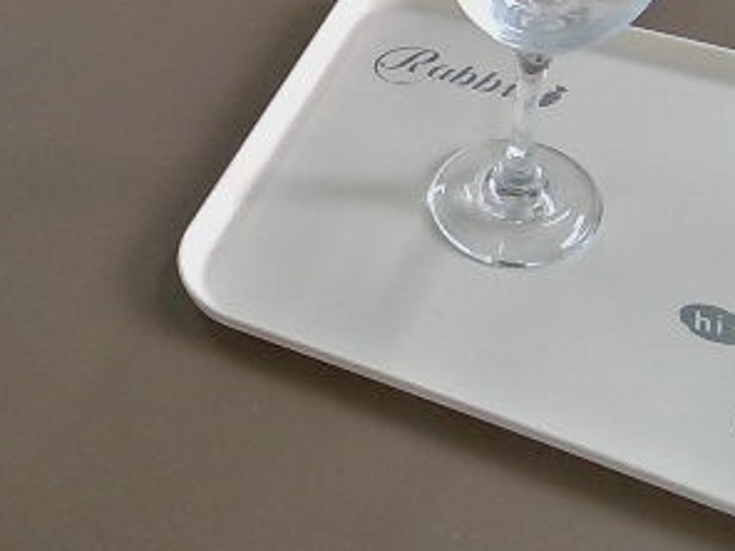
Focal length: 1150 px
depth from camera for pixel (199,462)
Give it in mm.
Answer: ~421 millimeters
How far off is pixel (150,294) from whoever took this picture in mm?
Answer: ~466 millimeters
More than 700 millimeters between the camera and pixel (177,336)? (yes/no)
Answer: no
State how much farther from the camera pixel (244,11) is than pixel (184,395). Give it in mm.
Answer: ~135 millimeters
what is distance of pixel (202,120) to the camera
Give it in mm.
Answer: ~526 millimeters
Compute the depth of pixel (247,21) in camera coordinates. Give it in mm.
Answer: ~567 millimeters
